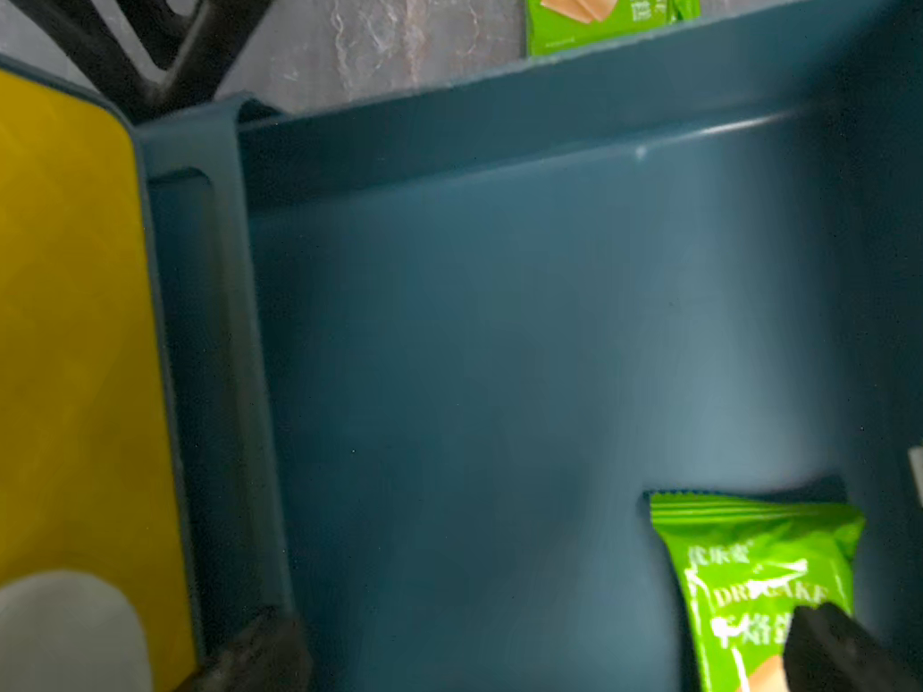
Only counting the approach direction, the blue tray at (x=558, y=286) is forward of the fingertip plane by 9.8 cm.
